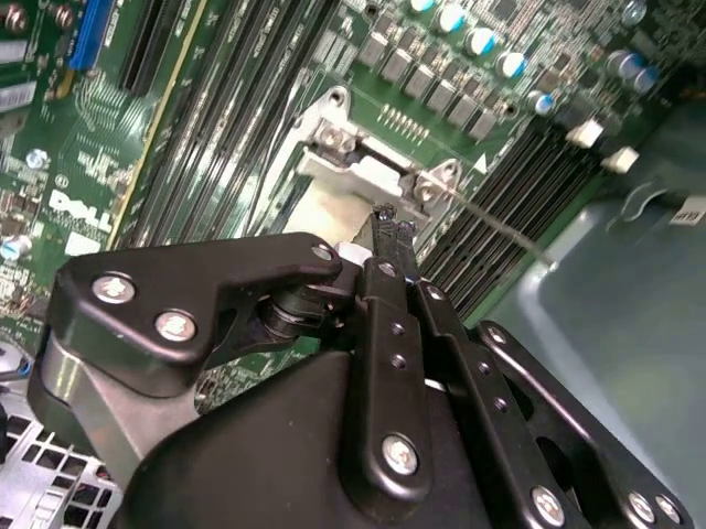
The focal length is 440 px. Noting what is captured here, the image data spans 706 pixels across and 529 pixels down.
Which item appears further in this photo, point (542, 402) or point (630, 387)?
point (630, 387)

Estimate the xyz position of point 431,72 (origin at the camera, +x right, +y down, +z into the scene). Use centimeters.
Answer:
(3.0, -7.0, 16.2)

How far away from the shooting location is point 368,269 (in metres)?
0.122

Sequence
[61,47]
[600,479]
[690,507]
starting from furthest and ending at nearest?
[61,47] > [690,507] > [600,479]

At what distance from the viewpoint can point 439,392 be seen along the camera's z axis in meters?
0.095

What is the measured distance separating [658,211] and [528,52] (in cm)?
7.9

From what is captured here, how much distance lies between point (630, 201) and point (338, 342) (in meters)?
0.140

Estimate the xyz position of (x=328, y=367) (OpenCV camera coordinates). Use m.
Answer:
(-0.004, 0.021, 0.084)

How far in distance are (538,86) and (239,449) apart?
16.9 centimetres

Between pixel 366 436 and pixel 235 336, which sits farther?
pixel 235 336

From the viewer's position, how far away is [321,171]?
0.175m

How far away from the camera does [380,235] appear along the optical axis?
154 mm

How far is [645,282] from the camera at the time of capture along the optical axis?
6.26 inches

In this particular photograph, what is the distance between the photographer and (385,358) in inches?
3.28

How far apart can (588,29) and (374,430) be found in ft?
0.554

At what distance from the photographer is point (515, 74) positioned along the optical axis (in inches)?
6.25

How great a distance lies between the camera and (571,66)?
166 mm

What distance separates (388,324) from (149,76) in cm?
13.1

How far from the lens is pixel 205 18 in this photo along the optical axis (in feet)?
0.501

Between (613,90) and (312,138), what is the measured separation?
0.397ft

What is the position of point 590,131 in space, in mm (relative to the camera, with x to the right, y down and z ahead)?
(88, -48, 160)

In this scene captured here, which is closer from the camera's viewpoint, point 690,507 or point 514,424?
point 514,424

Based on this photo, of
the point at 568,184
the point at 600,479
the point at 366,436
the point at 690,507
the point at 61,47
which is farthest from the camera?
the point at 568,184
